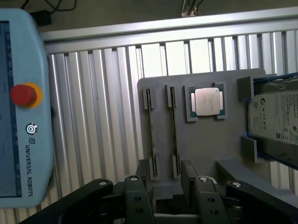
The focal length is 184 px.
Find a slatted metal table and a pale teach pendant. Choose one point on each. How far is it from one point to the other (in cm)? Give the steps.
Slatted metal table: pixel (103, 117), depth ~ 30.9 cm
Pale teach pendant: pixel (28, 140), depth ~ 27.0 cm
Offset in the image plane ~ 10.8 cm
Depth offset = 30.9 - 27.0 = 3.9 cm
Straight-line distance = sqrt(offset in the image plane**2 + depth offset**2) = sqrt(10.8**2 + 3.9**2) = 11.5 cm
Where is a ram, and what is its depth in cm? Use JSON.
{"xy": [175, 131], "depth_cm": 29.1}
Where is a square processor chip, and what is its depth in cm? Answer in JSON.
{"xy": [207, 102], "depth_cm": 28.3}
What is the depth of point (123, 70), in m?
0.30
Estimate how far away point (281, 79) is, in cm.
21.9
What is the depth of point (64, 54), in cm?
30.5
